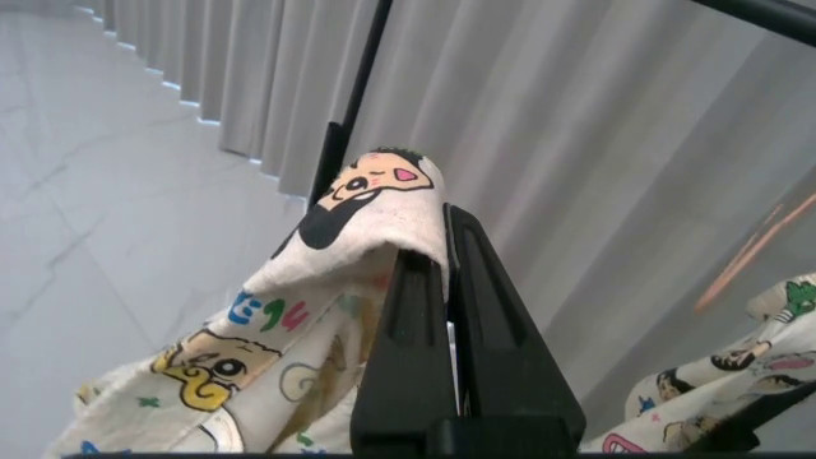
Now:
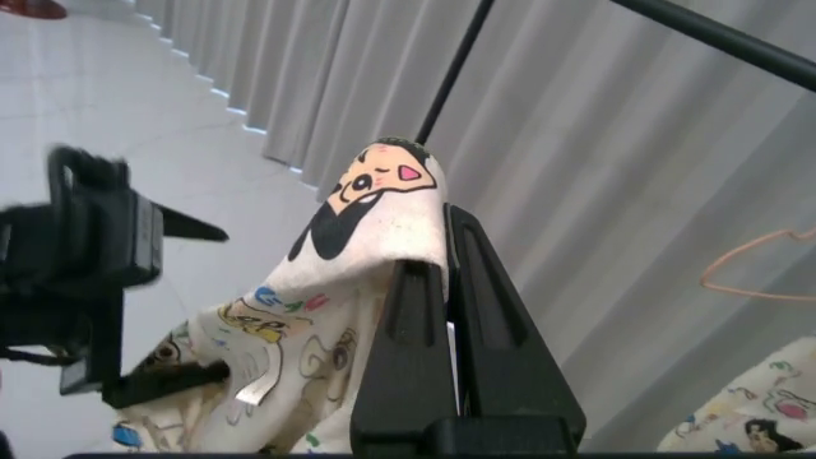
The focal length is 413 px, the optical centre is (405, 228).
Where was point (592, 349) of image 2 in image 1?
[564, 323]
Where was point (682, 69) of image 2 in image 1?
[634, 20]
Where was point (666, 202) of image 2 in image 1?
[627, 164]
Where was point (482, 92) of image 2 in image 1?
[433, 63]
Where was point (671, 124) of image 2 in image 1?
[626, 81]
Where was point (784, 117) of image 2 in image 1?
[741, 64]
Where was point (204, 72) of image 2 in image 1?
[153, 64]
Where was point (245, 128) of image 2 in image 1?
[200, 120]
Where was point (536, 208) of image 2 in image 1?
[497, 181]
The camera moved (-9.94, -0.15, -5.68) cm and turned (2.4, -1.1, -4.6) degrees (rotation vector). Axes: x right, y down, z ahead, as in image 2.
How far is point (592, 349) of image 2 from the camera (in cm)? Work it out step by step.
Same point in image 1: (564, 323)
Lens distortion: small
Without the rotation = (564, 323) rotated by (-2.4, 1.1, 4.6) degrees = (566, 355)
Disparity in x = 566 − 592 = -26 px
Pixels from centre = 566 − 405 = 161 px
Depth = (focal length × move right − pixels from centre × move ahead) ÷ disparity = (413 × (-9.94) − 161 × (-5.68)) ÷ (-26) = (-4105.22 − (-914.48)) ÷ (-26) = -3190.74 ÷ (-26) = 122.7 cm
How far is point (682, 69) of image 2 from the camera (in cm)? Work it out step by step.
Same point in image 1: (634, 20)
Lens distortion: small
Without the rotation = (634, 20) rotated by (-2.4, 1.1, 4.6) degrees = (655, 58)
Disparity in x = 655 − 682 = -27 px
Pixels from centre = 655 − 405 = 250 px
Depth = (focal length × move right − pixels from centre × move ahead) ÷ disparity = (413 × (-9.94) − 250 × (-5.68)) ÷ (-27) = (-4105.22 − (-1420)) ÷ (-27) = -2685.22 ÷ (-27) = 99.5 cm
